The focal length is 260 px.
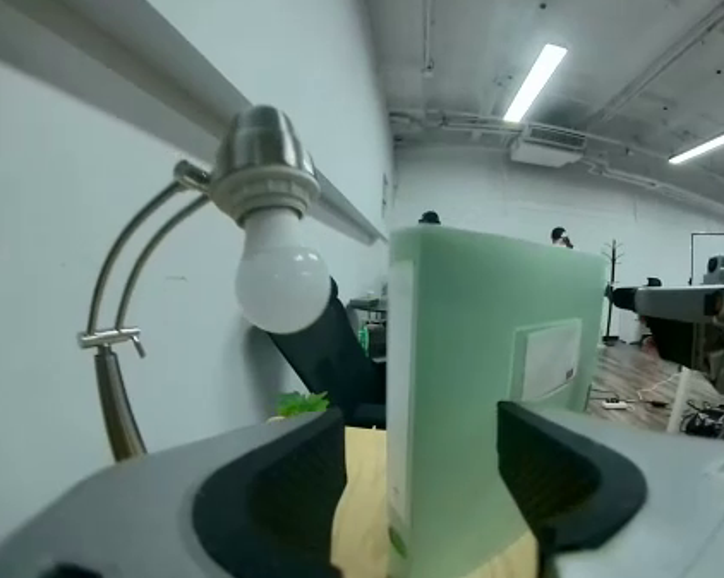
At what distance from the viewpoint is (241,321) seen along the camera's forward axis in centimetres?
95.4

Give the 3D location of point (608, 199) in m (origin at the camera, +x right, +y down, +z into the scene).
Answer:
(3.973, -1.501, 2.926)

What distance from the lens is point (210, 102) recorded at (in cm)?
61.3

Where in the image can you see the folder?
[477,415]

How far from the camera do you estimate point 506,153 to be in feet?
10.934

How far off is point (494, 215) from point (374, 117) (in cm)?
234.8

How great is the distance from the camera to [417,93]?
247.8 cm

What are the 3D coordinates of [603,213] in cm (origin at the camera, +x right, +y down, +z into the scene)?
(385.2, -125.2, 297.7)

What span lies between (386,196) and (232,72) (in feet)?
9.554

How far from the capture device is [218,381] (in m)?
0.828

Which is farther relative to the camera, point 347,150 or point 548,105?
point 548,105

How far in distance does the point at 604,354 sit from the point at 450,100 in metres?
4.059

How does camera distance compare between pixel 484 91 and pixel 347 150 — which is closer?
pixel 347 150

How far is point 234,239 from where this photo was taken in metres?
0.890

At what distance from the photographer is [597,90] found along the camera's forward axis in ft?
5.558

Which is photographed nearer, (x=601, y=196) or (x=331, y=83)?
(x=331, y=83)

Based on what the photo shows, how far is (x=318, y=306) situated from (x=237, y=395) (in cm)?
98.6

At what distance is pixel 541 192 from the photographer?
3.251m
